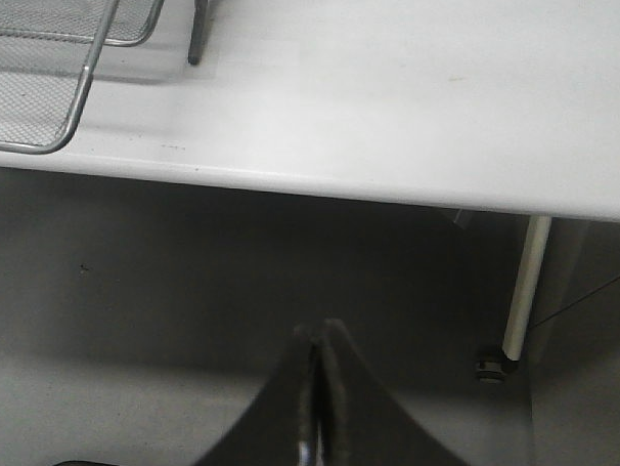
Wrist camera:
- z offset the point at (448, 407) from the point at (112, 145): 62.6 cm
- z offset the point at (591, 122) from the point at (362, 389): 37.0 cm
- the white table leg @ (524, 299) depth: 92.8 cm
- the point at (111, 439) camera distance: 101.9 cm
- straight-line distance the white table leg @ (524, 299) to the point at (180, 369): 70.4 cm
